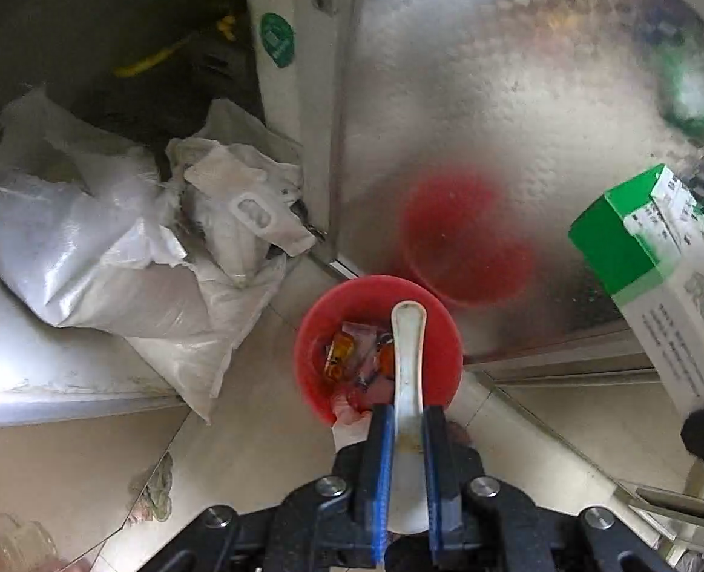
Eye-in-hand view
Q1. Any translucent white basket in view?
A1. no

Q2. Is the spot at pixel x=473, y=185 located more distant from the camera compared to the spot at pixel x=228, y=224?
A2. no

Q3. please estimate depth for the shiny cabinet door at pixel x=552, y=123
[cm]
A3. It's 16 cm away.

Q4. Find the box and give the pixel.
A4. x=685, y=298

Q5. Give the pixel coordinates of a white plastic spoon.
A5. x=408, y=353

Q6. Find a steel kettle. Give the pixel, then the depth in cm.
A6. There isn't a steel kettle in this view.

